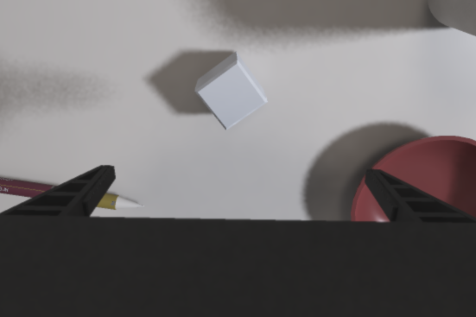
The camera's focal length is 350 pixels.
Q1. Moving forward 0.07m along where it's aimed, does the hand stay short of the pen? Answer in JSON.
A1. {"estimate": true}

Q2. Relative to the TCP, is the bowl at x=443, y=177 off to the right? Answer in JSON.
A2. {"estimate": true}

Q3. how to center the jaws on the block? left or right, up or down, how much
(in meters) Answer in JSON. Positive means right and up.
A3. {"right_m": -0.005, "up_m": 0.009}

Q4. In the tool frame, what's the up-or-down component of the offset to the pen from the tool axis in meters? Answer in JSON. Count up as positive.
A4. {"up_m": -0.068}

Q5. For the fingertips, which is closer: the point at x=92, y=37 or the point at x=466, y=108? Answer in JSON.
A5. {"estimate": "point at x=92, y=37"}

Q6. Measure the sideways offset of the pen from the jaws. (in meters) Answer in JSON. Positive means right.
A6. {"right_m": -0.145}

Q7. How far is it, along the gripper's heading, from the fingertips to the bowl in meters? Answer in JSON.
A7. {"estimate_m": 0.116}

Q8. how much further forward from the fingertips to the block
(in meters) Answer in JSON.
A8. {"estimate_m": 0.081}

